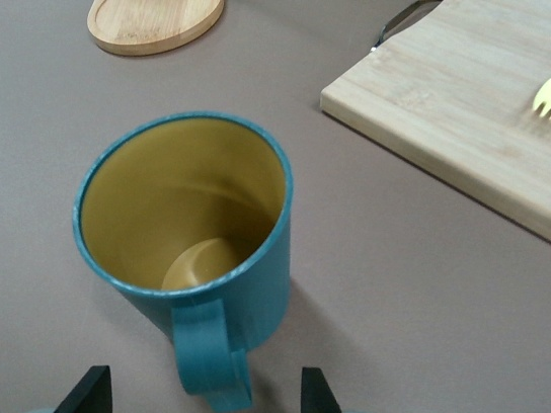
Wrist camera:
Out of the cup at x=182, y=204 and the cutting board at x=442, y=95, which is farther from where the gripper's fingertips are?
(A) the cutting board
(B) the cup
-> (A) the cutting board
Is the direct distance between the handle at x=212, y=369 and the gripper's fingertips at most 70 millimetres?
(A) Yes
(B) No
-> (A) Yes
